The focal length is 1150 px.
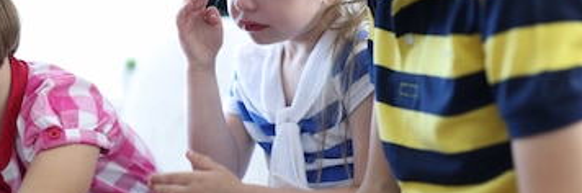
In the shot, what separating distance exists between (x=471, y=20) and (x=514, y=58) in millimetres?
88

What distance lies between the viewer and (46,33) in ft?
10.4

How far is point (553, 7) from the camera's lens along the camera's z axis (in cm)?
80

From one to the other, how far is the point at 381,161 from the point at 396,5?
8.0 inches

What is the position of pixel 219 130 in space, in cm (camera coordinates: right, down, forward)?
(-9, 4, 152)

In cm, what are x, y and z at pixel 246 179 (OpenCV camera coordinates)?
(-8, 15, 205)

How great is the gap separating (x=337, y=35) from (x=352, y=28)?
0.07 ft

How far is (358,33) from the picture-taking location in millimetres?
1379

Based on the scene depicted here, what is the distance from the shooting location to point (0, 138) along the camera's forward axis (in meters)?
1.33

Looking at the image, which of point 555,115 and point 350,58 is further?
point 350,58

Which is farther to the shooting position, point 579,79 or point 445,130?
point 445,130

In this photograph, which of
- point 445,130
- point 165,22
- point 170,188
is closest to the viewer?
point 445,130

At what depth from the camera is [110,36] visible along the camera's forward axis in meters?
3.21

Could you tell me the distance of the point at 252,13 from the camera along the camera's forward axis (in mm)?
1344

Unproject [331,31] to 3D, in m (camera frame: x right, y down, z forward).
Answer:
(0.05, -0.08, 1.40)

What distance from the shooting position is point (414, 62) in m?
0.99

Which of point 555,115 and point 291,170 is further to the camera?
point 291,170

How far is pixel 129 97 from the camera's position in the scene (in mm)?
2337

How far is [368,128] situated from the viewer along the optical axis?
1.34m

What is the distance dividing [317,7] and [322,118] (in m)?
0.13

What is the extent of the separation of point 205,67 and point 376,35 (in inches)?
18.6

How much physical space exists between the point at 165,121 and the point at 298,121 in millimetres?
859

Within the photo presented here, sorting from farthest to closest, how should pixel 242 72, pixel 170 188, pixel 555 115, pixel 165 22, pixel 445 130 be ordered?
pixel 165 22
pixel 242 72
pixel 170 188
pixel 445 130
pixel 555 115
